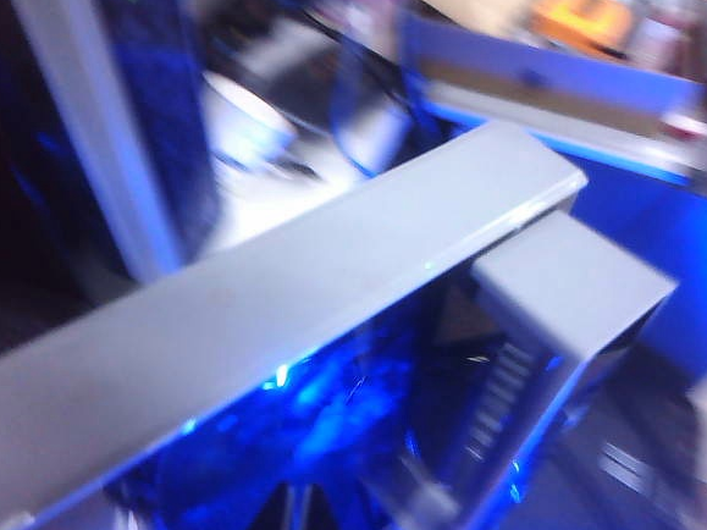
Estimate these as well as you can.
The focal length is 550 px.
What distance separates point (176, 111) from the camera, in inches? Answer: 12.5 inches
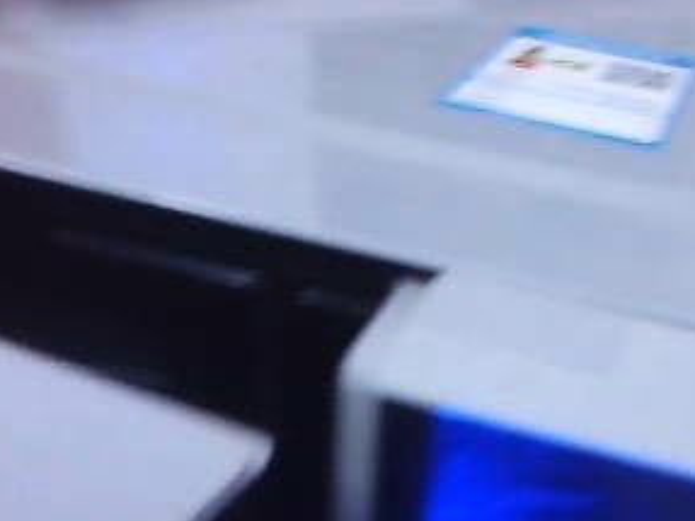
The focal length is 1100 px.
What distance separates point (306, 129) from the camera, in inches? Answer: 8.5 inches
